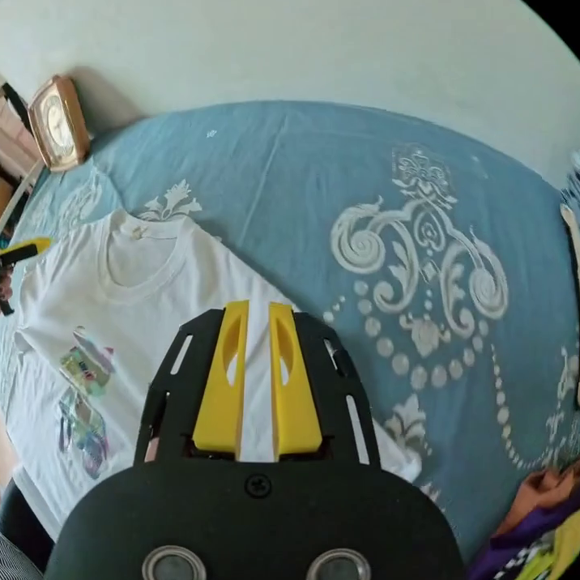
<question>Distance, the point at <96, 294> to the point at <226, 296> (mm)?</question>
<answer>236 millimeters</answer>
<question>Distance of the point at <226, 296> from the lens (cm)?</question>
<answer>24.1 centimeters</answer>
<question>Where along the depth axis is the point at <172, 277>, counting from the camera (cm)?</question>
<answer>26.2 centimeters</answer>
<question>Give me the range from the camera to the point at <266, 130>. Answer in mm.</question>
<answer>345 millimeters</answer>
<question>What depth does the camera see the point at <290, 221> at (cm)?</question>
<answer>27.2 centimeters</answer>
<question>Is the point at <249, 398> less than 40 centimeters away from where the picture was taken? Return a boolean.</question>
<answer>true</answer>
